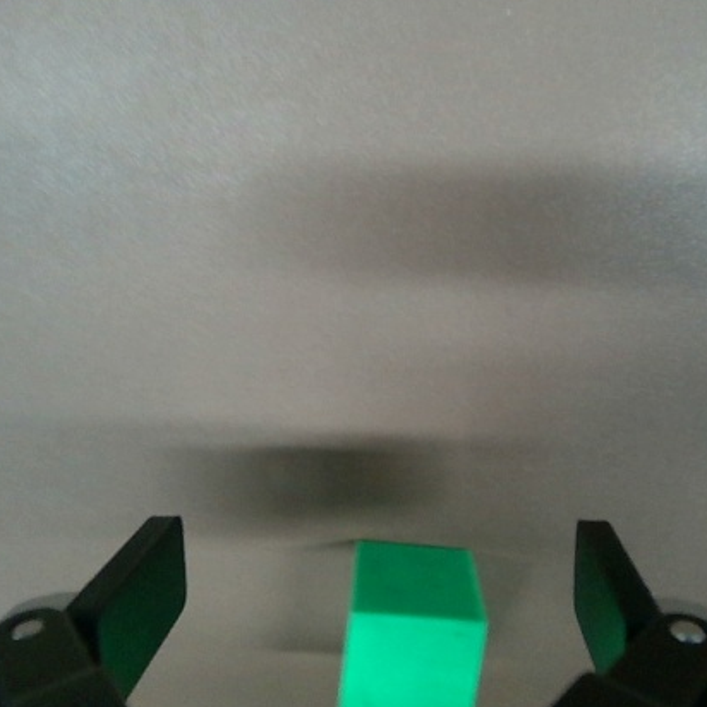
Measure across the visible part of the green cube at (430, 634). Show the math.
Physical size ≈ 3.3 cm
Endpoints: (345, 626), (487, 640)
Apparent size = sqrt((487 - 345)^2 + (640 - 626)^2) = 143 px
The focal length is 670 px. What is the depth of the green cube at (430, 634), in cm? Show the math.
Depth = focal length * physical size / apparent size = 670 * 3.3 / 143 = 15.5 cm
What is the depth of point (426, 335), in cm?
16.4
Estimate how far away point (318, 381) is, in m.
0.165
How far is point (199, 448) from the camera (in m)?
0.167
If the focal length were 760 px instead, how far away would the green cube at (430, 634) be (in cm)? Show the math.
Depth = focal length * physical size / apparent size = 760 * 3.3 / 143 = 17.5 cm
